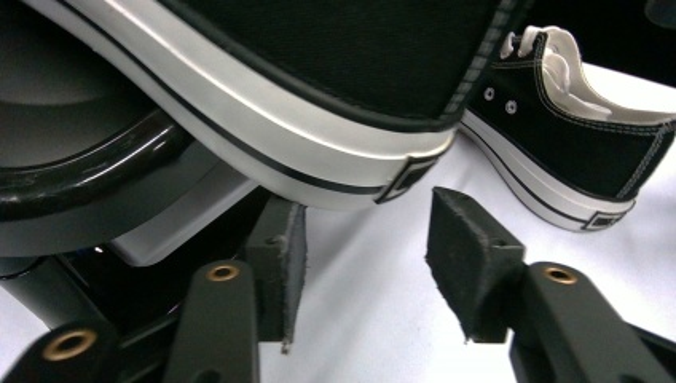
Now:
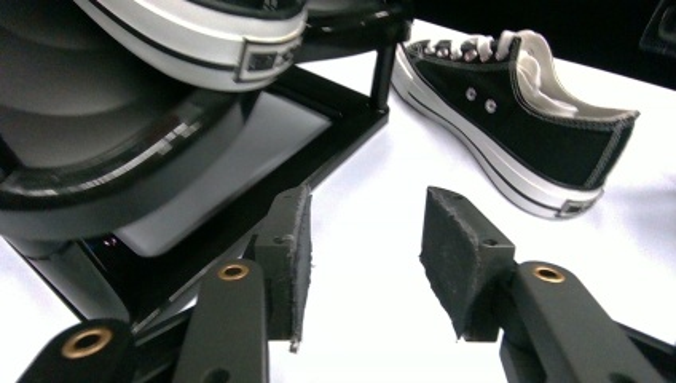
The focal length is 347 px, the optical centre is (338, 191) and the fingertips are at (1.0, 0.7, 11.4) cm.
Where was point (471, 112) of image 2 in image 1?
[489, 114]
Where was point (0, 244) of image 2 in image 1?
out of view
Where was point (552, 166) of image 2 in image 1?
[581, 174]
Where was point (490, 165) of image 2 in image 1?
[510, 172]
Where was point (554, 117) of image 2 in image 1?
[584, 120]
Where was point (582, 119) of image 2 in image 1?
[619, 123]
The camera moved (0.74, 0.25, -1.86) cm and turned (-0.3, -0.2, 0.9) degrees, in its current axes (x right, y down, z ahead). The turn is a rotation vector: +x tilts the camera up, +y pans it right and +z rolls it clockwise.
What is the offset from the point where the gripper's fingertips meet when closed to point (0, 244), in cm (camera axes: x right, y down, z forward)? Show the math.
Match in image 1: out of view, so can't triangulate
Depth by eye ≈ 20.5 cm
Right of the camera = (x - centre x) · depth / focal length = (0 - 338) · 20.5 / 347 = -20.0 cm
Down from the camera = (y - centre y) · depth / focal length = (244 - 191) · 20.5 / 347 = 3.1 cm
From the fingertips = (right, down, depth) - fingertips = (-20.0, 3.1, 20.5) - (1.0, 0.7, 11.4) = (-21.0, 2.4, 9.1) cm
Between the fingers? no
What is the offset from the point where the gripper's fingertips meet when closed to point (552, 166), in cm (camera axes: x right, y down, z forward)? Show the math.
Match in image 1: (581, 174)
Lens distortion: small
Without the rotation = (581, 174) rotated by (0.3, 0.2, -0.9) degrees = (583, 168)
Shift in x = 583 - 552 = 31 px
Pixels from centre = 583 - 338 = 245 px
Depth = (focal length · move right - pixels from centre · move ahead) / shift = (347 · 0.74 - 245 · (-1.86)) / 31 = (256.78 - (-455.7)) / 31 = 712.48 / 31 = 23.0 cm
Right of the camera = (x - centre x) · depth / focal length = (552 - 338) · 23.0 / 347 = 14.2 cm
Down from the camera = (y - centre y) · depth / focal length = (166 - 191) · 23.0 / 347 = -1.7 cm
From the fingertips = (right, down, depth) - fingertips = (14.2, -1.7, 23.0) - (1.0, 0.7, 11.4) = (13.2, -2.4, 11.6) cm
Between the fingers? no
